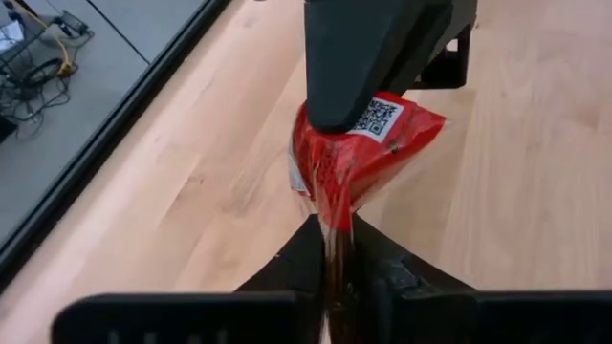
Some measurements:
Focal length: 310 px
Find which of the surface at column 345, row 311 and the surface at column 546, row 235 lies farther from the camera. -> The surface at column 546, row 235
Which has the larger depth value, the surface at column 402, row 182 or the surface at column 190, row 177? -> The surface at column 190, row 177
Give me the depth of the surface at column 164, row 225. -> Around 11.2 in
